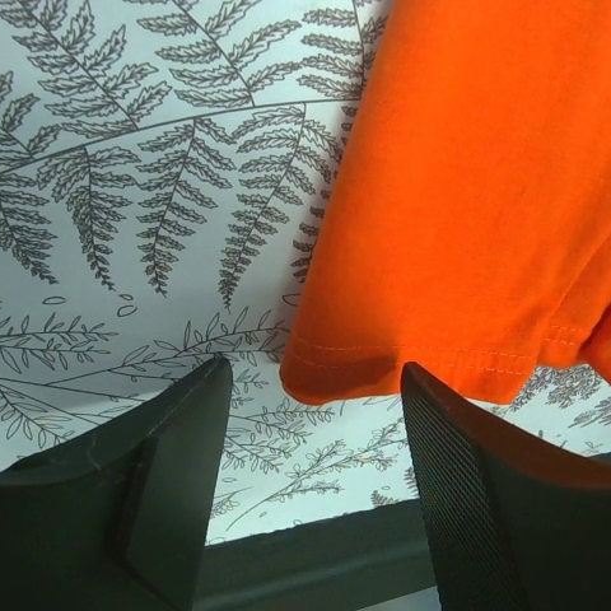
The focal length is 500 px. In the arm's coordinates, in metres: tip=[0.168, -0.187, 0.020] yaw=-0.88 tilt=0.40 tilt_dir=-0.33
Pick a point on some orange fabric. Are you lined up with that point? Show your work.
Orange fabric: pixel (531, 213)
Going straight down, the gripper lands at: (311, 370)
Gap right in the picture ≈ 0.068 m
Gap up in the picture ≈ 0.040 m
Picture right, in the arm's axes = (cos(yaw), sin(yaw)) = (cos(-0.88), sin(-0.88)) = (0.637, -0.771)
Picture up, in the arm's axes = (-sin(yaw), cos(yaw)) = (0.771, 0.637)
Move = gap right · picture right + gap up · picture up = 0.068 · (0.637, -0.771) + 0.040 · (0.771, 0.637) = (0.074, -0.027) m
Goal = tip + move = (0.168, -0.187) + (0.074, -0.027) = (0.242, -0.214) m
Length of the move = √(0.074² + (-0.027)²) = 0.079 m
Lined up (within 0.02 m)? 0.079 ≥ 0.02, so no
